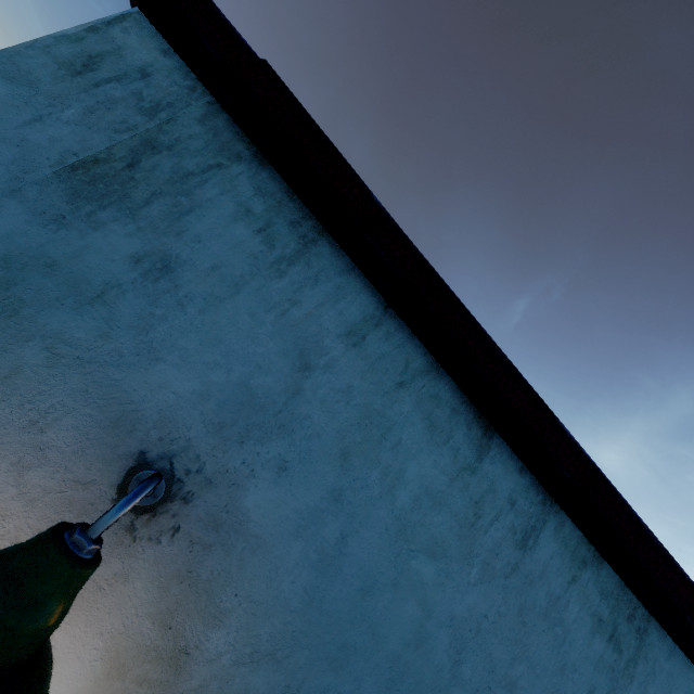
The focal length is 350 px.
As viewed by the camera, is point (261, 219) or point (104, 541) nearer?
point (104, 541)

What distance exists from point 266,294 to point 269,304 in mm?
44

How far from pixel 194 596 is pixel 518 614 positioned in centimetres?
137

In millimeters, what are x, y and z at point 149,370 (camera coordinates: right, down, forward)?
(-723, 85, 1269)

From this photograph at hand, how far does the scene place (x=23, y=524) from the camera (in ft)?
3.55

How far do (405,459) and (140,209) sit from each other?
149 cm

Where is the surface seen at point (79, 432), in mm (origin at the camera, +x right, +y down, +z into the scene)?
(-902, 287, 1171)

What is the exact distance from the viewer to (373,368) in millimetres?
1542

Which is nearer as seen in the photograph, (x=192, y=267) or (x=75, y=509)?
(x=75, y=509)

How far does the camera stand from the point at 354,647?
130 cm

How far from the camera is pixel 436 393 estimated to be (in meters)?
1.62

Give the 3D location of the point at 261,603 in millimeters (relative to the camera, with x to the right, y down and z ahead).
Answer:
(-304, 917, 1240)

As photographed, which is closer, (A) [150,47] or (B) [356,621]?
(B) [356,621]

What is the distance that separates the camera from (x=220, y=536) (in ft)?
4.07

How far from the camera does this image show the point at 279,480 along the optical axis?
4.38 ft

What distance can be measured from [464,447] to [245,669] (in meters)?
1.18

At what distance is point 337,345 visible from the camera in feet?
4.95

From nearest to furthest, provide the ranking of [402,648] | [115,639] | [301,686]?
[115,639]
[301,686]
[402,648]

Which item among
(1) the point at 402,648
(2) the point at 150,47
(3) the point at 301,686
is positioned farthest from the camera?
(2) the point at 150,47

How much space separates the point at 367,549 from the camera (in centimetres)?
139

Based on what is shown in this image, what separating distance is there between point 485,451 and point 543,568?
60 cm

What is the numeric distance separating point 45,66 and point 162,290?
3.26 feet

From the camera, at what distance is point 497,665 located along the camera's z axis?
1461 mm
